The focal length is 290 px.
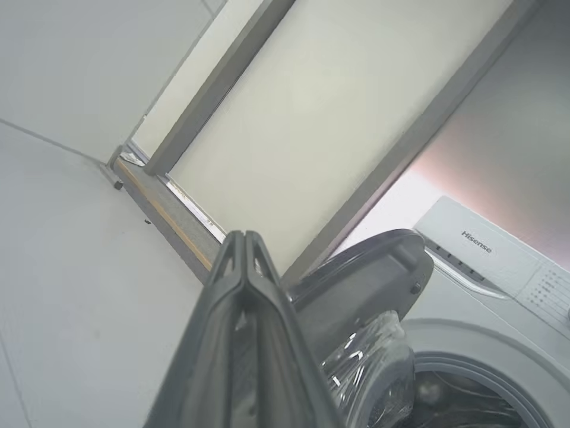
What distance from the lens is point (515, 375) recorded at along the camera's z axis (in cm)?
51.2

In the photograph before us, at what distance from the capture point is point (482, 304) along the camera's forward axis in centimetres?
52.6

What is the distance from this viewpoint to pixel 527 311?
0.499 metres

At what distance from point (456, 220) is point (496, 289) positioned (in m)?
0.126

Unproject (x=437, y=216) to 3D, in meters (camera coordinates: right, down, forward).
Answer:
(0.275, 0.004, 0.567)

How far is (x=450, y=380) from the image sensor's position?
55.5 cm

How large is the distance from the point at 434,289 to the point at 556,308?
169mm

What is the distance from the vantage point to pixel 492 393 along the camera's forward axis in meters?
0.524

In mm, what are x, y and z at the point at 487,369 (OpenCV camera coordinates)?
(340, 262, 529)

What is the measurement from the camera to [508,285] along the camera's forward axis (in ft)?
1.681

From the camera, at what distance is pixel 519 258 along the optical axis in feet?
1.683

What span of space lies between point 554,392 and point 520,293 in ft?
0.529

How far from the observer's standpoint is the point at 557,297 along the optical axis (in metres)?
0.485

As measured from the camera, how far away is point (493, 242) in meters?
0.530

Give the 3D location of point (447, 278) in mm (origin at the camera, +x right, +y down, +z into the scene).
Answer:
(280, 112, 545)
